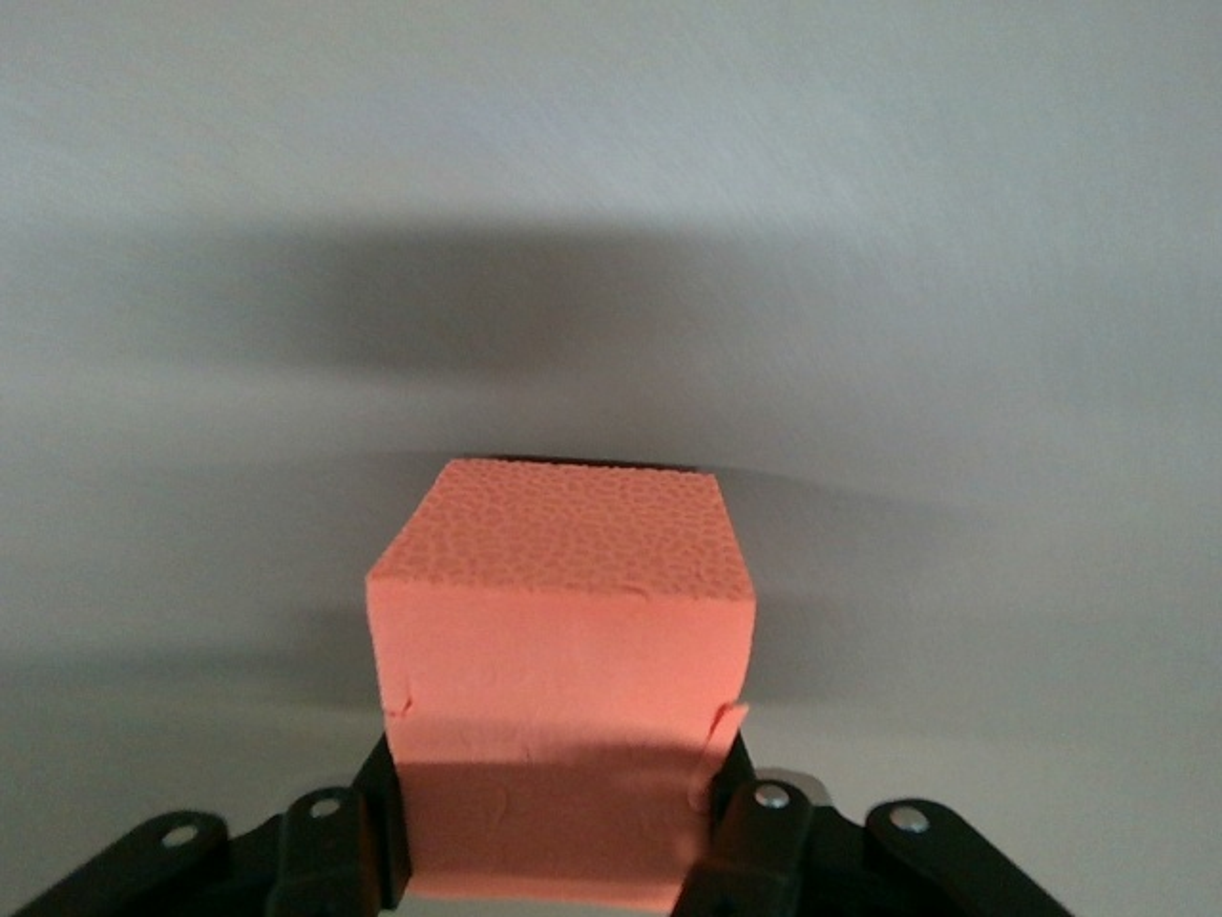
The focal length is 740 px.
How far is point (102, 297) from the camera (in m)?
0.17
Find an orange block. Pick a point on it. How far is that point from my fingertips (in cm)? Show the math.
Where the fingertips would meet: at (567, 730), depth ≈ 16.4 cm
Orange block: at (562, 610), depth ≈ 11.1 cm
Forward = object depth - fingertip depth = 11.1 - 16.4 = -5.3 cm
Right of the fingertips ≈ 0.3 cm
Down from the fingertips ≈ -3.7 cm
Straight-line distance = √(forward² + right² + down²) = √((-5.3)² + 0.3² + (-3.7)²) = 6.5 cm
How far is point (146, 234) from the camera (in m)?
0.16
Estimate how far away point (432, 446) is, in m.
0.17
